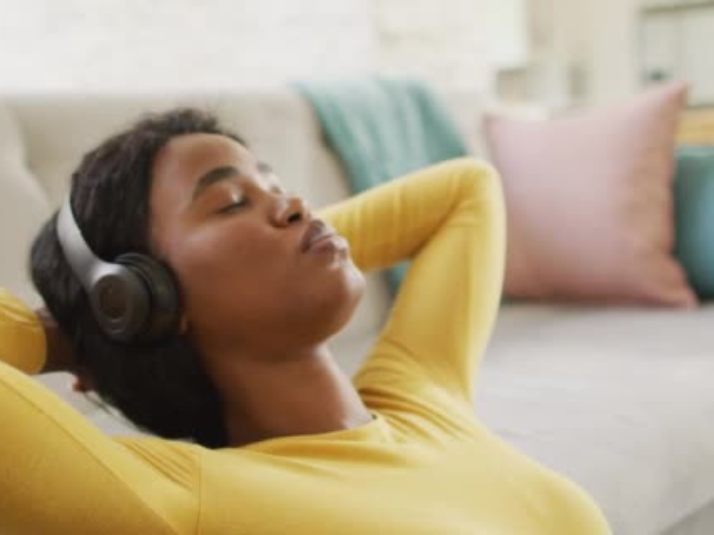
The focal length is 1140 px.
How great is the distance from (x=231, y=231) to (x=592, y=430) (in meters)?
0.63

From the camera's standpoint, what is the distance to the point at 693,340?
186cm

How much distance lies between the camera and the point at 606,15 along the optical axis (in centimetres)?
705

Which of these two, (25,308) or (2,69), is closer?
(25,308)

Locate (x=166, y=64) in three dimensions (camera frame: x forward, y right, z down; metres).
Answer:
(3.62, -0.60, -0.64)

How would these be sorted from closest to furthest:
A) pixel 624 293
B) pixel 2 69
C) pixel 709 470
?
pixel 709 470
pixel 624 293
pixel 2 69

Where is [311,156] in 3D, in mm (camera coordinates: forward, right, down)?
(2091, -83, -204)

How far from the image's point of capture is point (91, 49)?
138 inches

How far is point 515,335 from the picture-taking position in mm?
2006

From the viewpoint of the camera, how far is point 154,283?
0.94 metres

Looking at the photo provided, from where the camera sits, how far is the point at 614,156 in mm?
2236

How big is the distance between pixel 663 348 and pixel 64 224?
1.12 m

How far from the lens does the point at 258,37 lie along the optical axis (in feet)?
12.4

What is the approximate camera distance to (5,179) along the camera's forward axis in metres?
1.57

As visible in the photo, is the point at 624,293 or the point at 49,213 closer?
the point at 49,213

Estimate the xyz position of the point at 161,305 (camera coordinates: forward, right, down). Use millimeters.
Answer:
(942, -162, 31)

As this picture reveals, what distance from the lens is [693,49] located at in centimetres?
690

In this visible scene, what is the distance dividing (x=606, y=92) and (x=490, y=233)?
6.08m

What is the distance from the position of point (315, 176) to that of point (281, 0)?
6.16 ft

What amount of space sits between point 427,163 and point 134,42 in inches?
63.5

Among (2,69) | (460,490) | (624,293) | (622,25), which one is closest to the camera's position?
(460,490)

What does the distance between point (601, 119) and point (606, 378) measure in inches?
32.1
